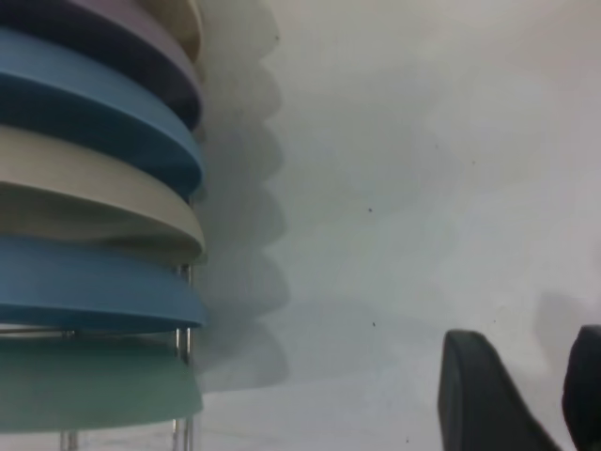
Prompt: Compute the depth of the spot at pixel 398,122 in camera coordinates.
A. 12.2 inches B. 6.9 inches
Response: A. 12.2 inches

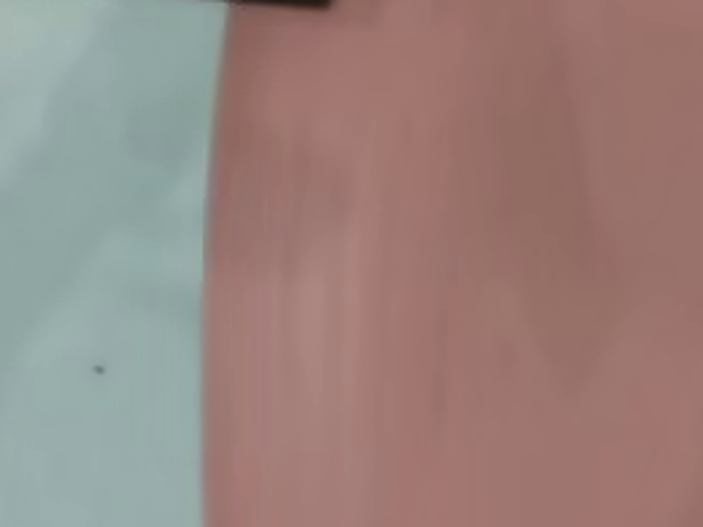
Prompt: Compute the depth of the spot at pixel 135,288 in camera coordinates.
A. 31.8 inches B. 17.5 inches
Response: B. 17.5 inches

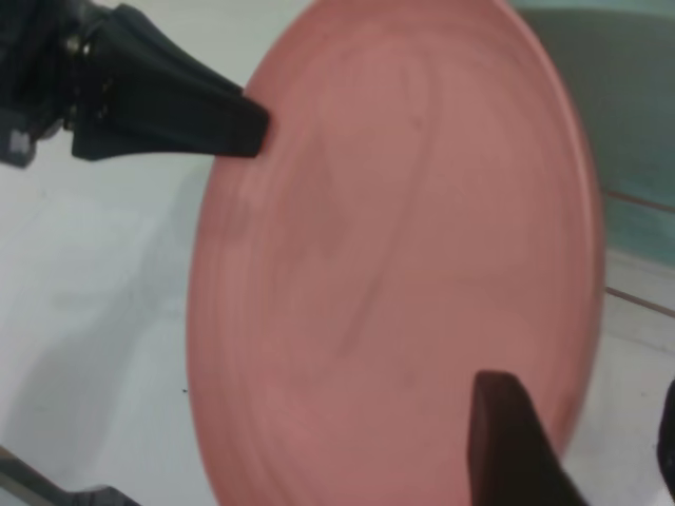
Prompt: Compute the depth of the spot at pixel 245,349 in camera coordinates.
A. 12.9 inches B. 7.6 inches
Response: A. 12.9 inches

